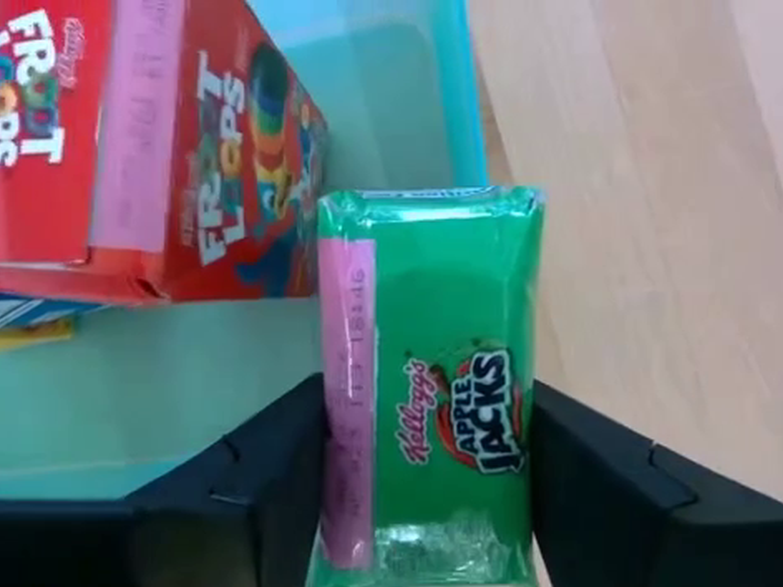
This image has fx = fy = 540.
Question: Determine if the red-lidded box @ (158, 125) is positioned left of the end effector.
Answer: yes

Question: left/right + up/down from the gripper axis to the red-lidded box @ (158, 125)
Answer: 4.8 cm to the left; 5.3 cm up

